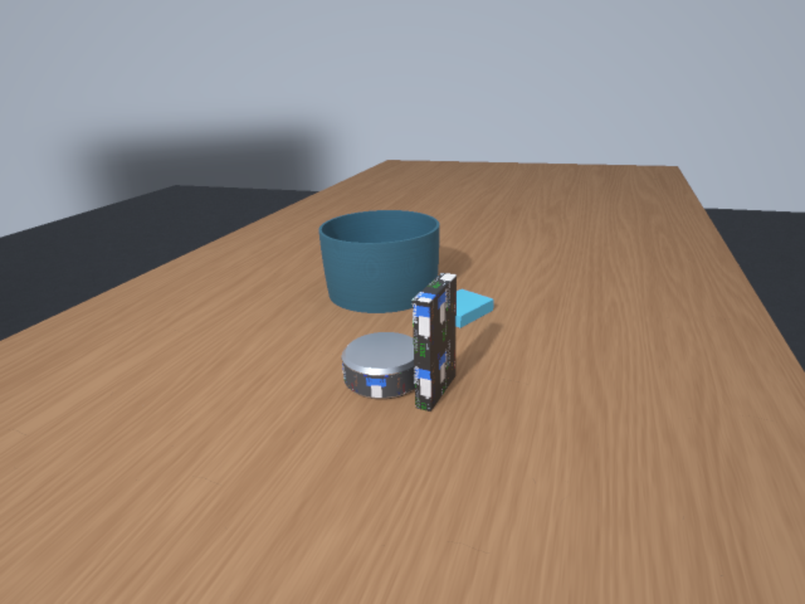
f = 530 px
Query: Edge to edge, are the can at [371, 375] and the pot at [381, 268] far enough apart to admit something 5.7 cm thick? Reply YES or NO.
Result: YES
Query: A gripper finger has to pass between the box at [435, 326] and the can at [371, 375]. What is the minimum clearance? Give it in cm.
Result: approximately 0.9 cm
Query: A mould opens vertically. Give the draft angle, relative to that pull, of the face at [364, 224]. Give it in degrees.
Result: approximately 1 degree
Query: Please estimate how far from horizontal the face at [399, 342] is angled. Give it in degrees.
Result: approximately 0 degrees
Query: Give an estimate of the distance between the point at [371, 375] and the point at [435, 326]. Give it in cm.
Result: approximately 8.2 cm
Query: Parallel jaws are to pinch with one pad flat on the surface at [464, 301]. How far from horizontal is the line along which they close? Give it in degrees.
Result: approximately 90 degrees
